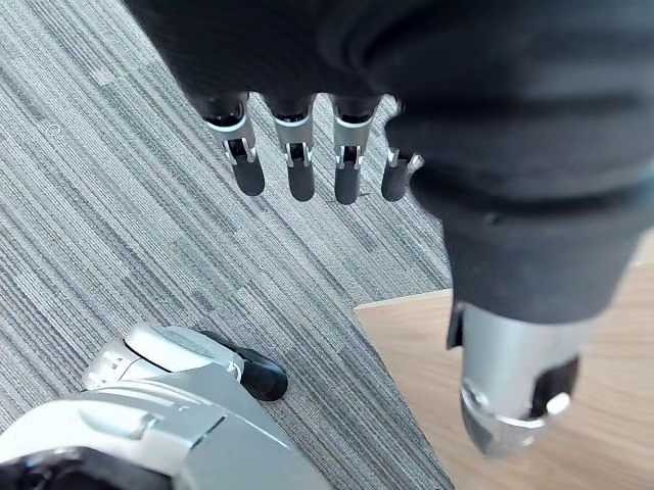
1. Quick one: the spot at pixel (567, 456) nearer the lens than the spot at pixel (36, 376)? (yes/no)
Yes
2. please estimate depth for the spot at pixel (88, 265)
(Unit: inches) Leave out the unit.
20.5
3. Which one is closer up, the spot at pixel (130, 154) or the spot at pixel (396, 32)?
spot at pixel (396, 32)
